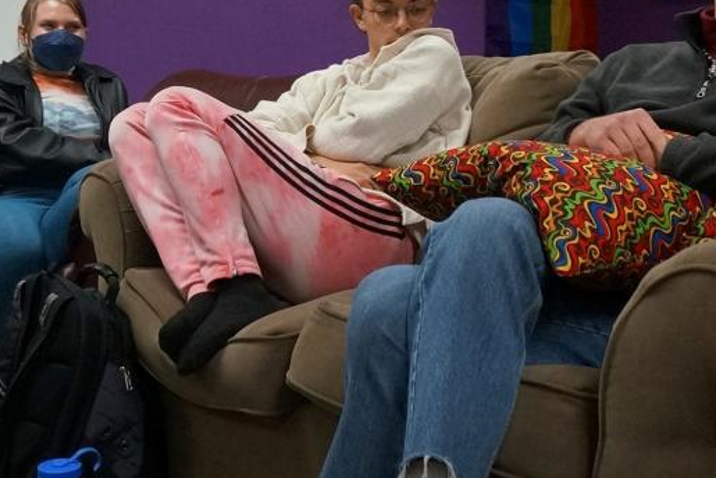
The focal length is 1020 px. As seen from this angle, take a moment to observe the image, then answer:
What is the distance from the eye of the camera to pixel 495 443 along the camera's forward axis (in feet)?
3.54

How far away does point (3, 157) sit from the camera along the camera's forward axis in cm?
236

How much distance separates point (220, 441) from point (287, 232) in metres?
0.34

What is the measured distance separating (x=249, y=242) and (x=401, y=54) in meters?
0.48

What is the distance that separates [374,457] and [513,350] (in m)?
0.21

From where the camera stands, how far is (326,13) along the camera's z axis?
4192 mm

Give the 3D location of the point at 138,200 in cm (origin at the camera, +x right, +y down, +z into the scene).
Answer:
(-35, -6, 169)

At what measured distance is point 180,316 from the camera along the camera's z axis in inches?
60.8

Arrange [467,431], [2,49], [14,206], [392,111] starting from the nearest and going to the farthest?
[467,431] → [392,111] → [14,206] → [2,49]

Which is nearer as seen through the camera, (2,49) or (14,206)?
(14,206)

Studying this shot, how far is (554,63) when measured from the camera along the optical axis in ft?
6.30

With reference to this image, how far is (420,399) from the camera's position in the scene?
1093 millimetres

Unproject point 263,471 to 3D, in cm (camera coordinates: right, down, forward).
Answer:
(-14, 34, 153)

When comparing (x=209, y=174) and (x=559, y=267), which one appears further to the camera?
(x=209, y=174)

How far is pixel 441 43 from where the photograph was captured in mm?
1857

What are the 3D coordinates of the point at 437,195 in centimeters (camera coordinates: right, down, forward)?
(10, -6, 133)

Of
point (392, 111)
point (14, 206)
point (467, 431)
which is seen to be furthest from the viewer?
point (14, 206)

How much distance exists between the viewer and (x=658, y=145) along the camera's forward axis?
52.7 inches

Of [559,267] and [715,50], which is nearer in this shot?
[559,267]

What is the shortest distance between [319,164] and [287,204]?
182 millimetres

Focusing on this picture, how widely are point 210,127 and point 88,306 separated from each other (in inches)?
13.2

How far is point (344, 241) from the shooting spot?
157cm

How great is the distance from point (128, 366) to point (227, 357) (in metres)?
0.28
